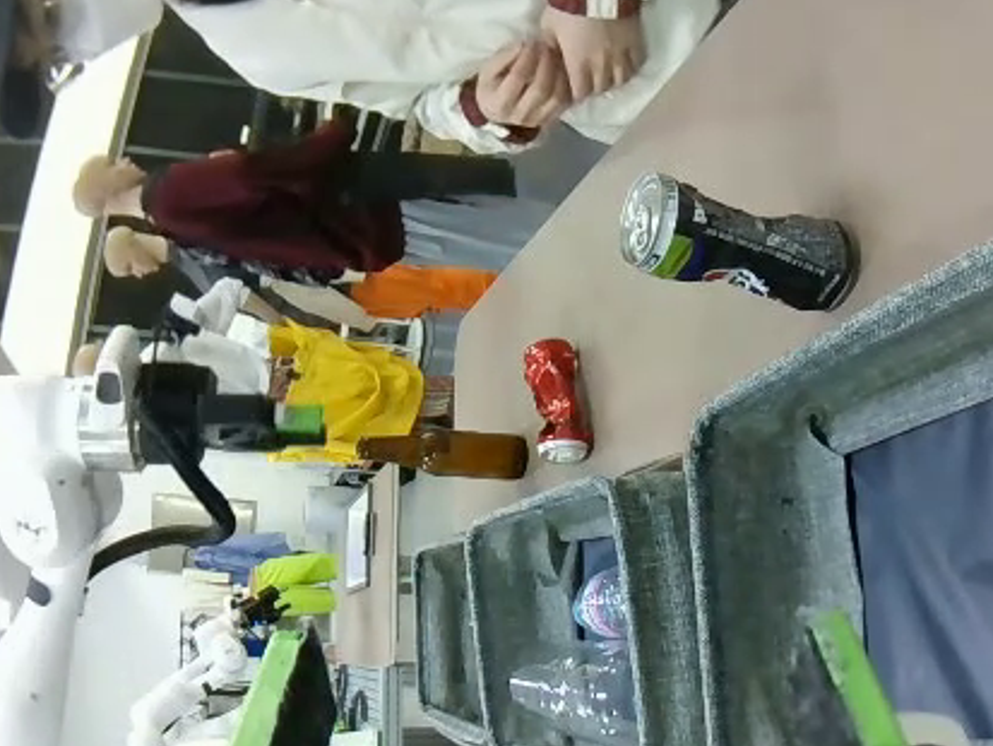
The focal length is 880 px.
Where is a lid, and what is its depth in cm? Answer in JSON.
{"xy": [650, 203], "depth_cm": 46.3}
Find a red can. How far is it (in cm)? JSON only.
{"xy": [566, 441], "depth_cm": 82.5}
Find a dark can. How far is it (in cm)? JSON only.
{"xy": [794, 261], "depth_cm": 47.1}
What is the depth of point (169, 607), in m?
5.420
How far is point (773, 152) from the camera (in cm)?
57.0
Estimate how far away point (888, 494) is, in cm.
43.6
